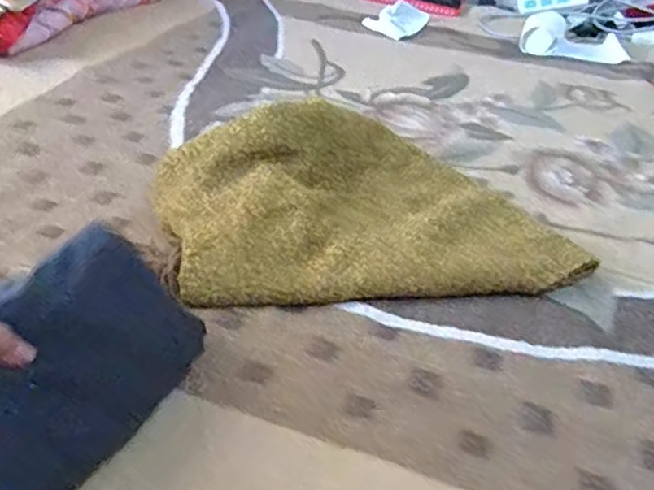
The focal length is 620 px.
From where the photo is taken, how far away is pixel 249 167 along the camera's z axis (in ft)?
2.640

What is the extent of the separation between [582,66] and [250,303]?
108.0 cm

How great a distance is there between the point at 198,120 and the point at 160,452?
0.629 meters

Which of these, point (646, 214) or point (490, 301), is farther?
point (646, 214)

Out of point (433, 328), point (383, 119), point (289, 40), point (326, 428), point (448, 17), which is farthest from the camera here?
point (448, 17)

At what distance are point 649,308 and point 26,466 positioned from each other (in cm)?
64.4

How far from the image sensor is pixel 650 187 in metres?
0.948

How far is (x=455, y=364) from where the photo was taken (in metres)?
0.621

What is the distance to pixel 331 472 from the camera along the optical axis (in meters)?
0.523

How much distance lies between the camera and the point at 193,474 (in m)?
0.507

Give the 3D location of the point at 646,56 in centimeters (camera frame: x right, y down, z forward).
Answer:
(77.0, -45.5, 145.4)

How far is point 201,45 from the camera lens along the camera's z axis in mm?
1314

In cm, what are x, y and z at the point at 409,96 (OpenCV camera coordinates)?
(15.8, -28.5, 117.7)

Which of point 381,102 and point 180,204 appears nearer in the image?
point 180,204

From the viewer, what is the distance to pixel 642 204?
89.9cm

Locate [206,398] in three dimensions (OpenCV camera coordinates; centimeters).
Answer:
(-11.0, 14.1, 58.4)

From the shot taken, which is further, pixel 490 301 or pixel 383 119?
pixel 383 119

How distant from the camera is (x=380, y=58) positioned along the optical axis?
1313 mm

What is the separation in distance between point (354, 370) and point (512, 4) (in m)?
1.373

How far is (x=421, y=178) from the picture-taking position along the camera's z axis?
34.78 inches

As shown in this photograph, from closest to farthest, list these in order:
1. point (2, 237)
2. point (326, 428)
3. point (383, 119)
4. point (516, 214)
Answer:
point (326, 428)
point (2, 237)
point (516, 214)
point (383, 119)

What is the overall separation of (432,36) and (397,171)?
75.3 centimetres

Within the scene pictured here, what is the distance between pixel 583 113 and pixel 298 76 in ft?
1.818
